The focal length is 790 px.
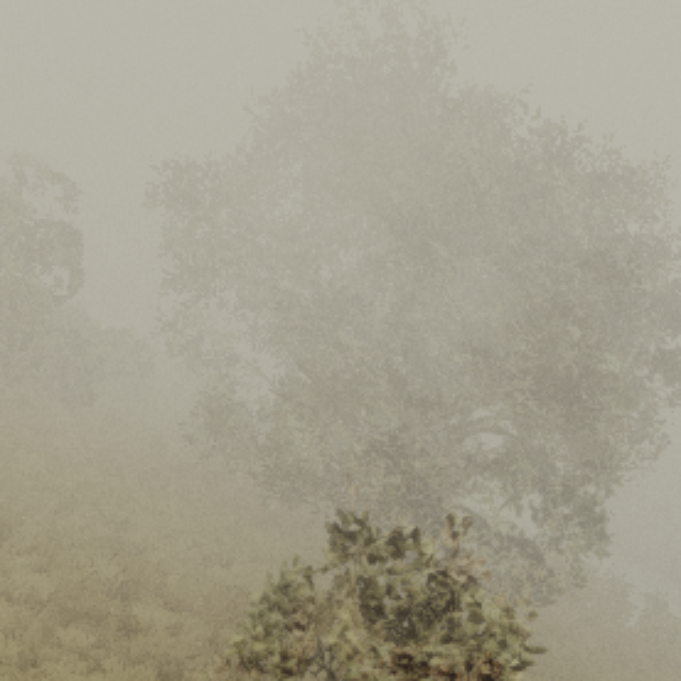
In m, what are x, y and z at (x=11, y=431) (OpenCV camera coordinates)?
(-7.72, 2.38, 20.45)

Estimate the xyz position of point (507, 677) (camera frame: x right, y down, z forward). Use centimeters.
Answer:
(166, 335, 727)

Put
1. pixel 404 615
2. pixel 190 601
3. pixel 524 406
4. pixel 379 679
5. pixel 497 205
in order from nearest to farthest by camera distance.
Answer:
pixel 379 679 < pixel 404 615 < pixel 190 601 < pixel 524 406 < pixel 497 205

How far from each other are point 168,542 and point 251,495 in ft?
21.3

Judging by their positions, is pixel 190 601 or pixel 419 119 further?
pixel 419 119

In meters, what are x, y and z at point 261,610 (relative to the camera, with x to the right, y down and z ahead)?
(-0.84, 3.05, 8.71)

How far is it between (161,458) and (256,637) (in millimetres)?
16767

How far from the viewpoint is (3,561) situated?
39.9 ft

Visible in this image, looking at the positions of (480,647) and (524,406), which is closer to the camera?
(480,647)

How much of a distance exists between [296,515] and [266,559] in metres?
5.81

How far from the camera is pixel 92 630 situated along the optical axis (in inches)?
416

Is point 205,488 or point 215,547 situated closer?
point 215,547

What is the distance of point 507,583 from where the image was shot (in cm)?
1805

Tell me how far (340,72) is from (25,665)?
739 inches

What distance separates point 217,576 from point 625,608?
1848 centimetres

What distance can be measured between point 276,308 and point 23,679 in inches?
558

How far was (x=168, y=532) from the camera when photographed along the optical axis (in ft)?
54.5

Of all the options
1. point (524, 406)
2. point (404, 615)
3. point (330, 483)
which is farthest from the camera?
point (330, 483)

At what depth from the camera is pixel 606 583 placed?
2805 cm

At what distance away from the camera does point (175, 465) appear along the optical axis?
2358 centimetres

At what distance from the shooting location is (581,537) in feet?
51.1
